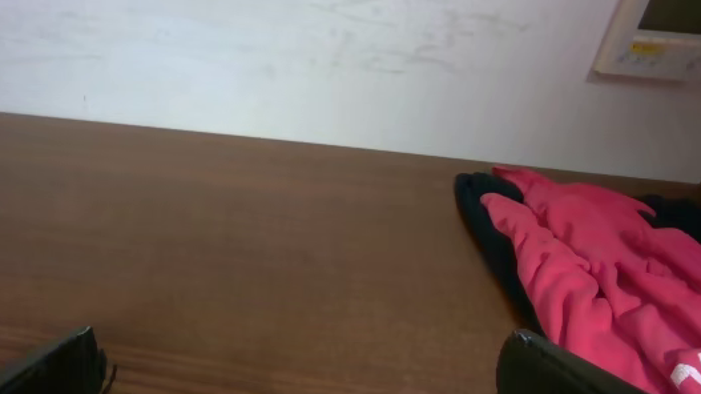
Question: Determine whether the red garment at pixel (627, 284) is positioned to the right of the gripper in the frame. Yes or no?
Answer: yes

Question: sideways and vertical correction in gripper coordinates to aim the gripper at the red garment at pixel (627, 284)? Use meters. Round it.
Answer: right: 0.26; down: 0.14

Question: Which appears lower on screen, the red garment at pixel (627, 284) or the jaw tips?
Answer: the jaw tips

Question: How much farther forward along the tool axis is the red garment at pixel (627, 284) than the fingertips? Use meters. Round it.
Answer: 0.22

